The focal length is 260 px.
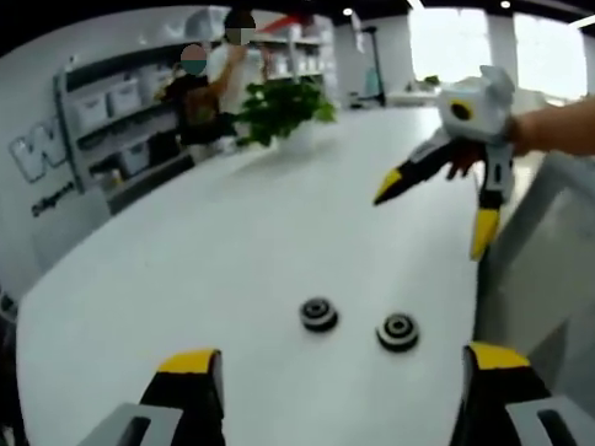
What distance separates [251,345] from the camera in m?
0.281

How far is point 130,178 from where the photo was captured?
72.85 inches

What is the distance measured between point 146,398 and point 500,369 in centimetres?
13.0

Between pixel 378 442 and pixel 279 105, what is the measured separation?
86.1 centimetres

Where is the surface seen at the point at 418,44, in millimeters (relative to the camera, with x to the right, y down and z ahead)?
(2039, -3291, 3577)

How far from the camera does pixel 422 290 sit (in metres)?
0.290

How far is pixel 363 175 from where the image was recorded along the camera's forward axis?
65.0 centimetres

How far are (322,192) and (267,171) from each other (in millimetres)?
308

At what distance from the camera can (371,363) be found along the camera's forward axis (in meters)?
0.227

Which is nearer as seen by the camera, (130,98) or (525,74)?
(130,98)

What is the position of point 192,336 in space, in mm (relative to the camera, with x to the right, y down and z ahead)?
(-146, 148, 310)

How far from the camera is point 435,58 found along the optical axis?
3535 millimetres

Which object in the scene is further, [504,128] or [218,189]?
[218,189]

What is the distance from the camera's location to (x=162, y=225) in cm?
66.9

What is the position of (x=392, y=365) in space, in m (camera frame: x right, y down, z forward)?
(0.090, 0.141, 0.218)

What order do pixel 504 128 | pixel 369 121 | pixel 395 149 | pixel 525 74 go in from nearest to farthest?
1. pixel 504 128
2. pixel 395 149
3. pixel 369 121
4. pixel 525 74

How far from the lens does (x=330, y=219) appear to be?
0.492 m

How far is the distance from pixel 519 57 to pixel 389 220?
5.109 m

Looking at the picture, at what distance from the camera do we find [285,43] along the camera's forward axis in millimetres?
2863

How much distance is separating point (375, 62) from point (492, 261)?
2090 mm

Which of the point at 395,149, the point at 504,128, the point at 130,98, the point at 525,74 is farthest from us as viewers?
the point at 525,74

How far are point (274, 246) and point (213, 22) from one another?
275.3 centimetres

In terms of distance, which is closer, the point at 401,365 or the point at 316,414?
the point at 316,414
